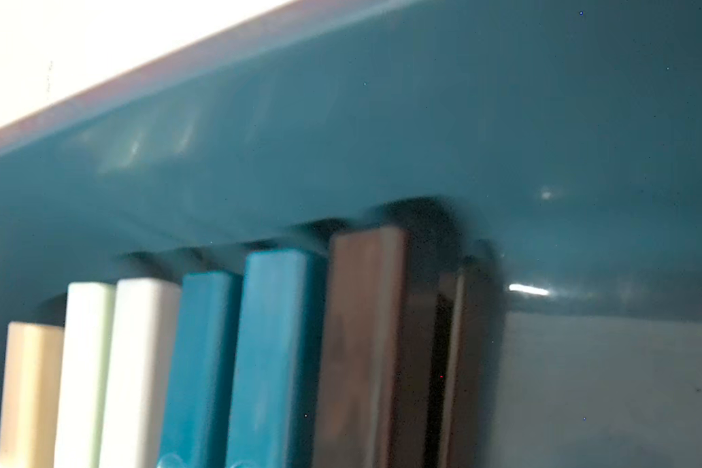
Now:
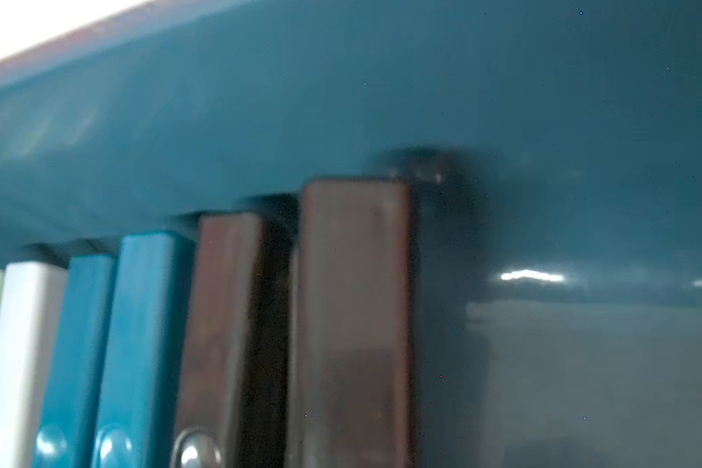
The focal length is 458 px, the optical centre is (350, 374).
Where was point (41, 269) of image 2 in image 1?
[154, 286]
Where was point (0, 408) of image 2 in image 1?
[115, 432]
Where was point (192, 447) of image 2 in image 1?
out of view
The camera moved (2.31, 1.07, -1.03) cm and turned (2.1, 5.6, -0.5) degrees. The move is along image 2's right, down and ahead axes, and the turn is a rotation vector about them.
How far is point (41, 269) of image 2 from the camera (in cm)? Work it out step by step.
Match in image 1: (154, 286)
Lens distortion: small
Corrected for the turn = (154, 286) rotated by (-2.1, -5.6, 0.5) degrees = (101, 298)
Parallax in x = 101 − 41 = 60 px
Pixels from centre = 101 − 350 = -249 px
Depth = (focal length × move right − pixels from centre × move ahead) / parallax = (458 × 2.31 − (-249) × (-1.03)) / 60 = (1057.98 − 256.47) / 60 = 801.51 / 60 = 13.4 cm
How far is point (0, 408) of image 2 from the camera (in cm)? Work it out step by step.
Match in image 1: (115, 432)
Lens distortion: small
Corrected for the turn = (115, 432) rotated by (-2.1, -5.6, 0.5) degrees = (53, 451)
Parallax in x = 53 − 0 = 53 px
Pixels from centre = 53 − 350 = -297 px
Depth = (focal length × move right − pixels from centre × move ahead) / parallax = (458 × 2.31 − (-297) × (-1.03)) / 53 = (1057.98 − 305.91) / 53 = 752.07 / 53 = 14.2 cm
